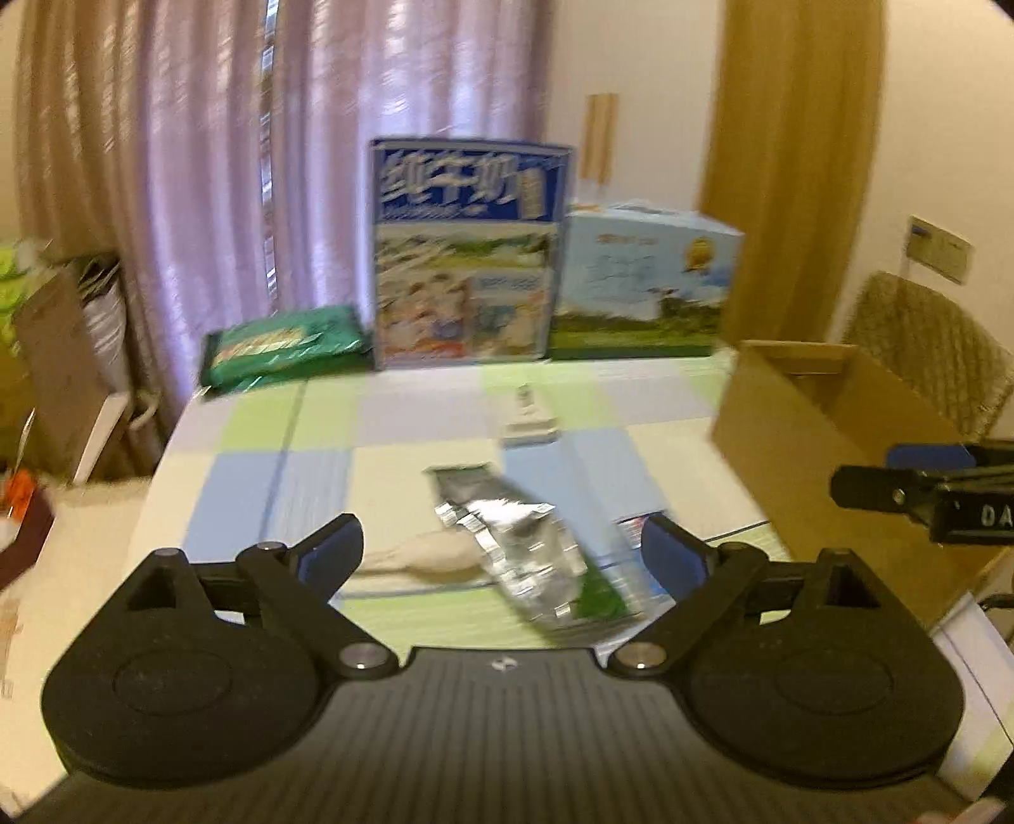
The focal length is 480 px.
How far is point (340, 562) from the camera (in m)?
0.12
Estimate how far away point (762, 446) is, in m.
0.42
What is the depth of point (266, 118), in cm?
104.5
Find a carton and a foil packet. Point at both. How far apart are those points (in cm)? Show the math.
Carton: pixel (804, 410), depth ≈ 35.4 cm
Foil packet: pixel (533, 556), depth ≈ 32.5 cm
Gap in the image plane ≈ 26.2 cm
Depth gap = 35.4 - 32.5 = 2.9 cm
Straight-line distance = sqrt(gap in the image plane^2 + depth gap^2) = sqrt(26.2^2 + 2.9^2) = 26.4 cm
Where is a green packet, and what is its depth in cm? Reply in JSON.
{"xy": [318, 341], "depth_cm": 52.6}
